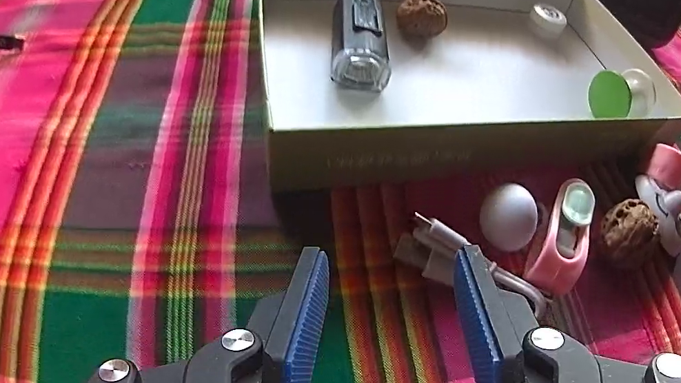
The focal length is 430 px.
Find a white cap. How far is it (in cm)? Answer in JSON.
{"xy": [549, 19], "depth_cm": 27.0}
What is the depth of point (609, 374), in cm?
6.8
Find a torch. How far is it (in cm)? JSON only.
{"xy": [360, 47], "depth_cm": 19.7}
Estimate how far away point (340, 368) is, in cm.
12.3
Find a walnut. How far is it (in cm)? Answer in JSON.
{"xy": [422, 18], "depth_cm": 23.2}
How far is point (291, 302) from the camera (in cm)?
9.0
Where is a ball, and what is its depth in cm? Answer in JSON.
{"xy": [508, 216], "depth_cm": 15.2}
